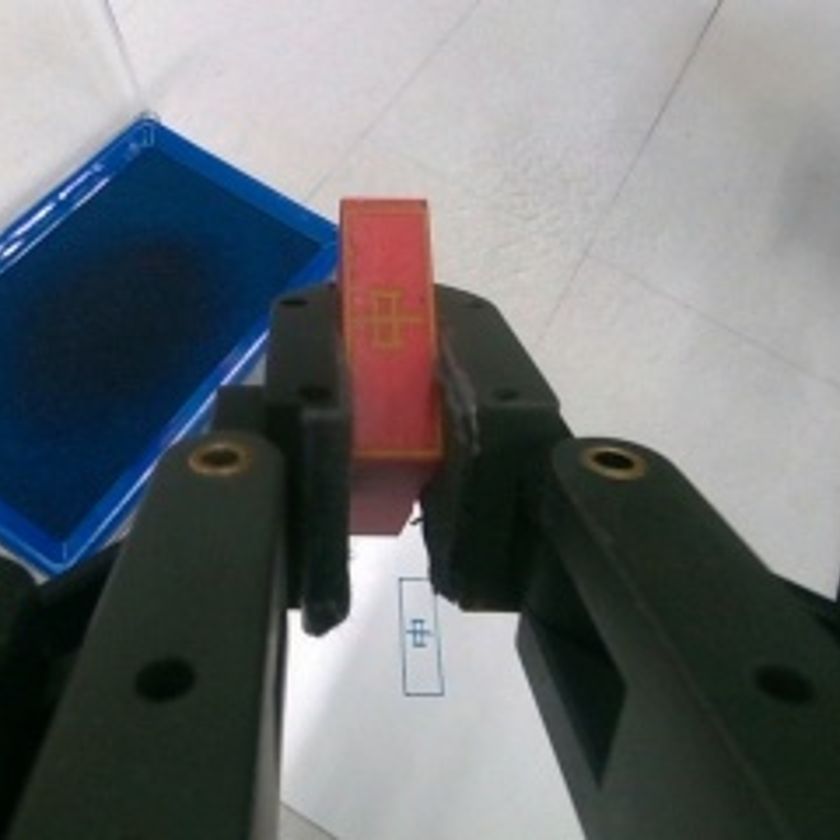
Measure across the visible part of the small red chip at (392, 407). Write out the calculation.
Physical size ≈ 4.7 cm
Opposite edges: (383, 202), (398, 535)
Size in the image = √((398 − 383)² + (535 − 202)²) = 333 px
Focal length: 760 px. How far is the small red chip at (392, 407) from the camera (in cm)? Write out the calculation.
Distance from the camera = focal length × physical size ÷ size in the image = 760 × 4.7 ÷ 333 = 10.7 cm
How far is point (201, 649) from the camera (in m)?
0.056
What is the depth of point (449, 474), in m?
0.091
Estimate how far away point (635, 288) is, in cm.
26.2
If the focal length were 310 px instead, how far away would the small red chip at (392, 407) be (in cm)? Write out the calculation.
Distance from the camera = focal length × physical size ÷ size in the image = 310 × 4.7 ÷ 333 = 4.4 cm
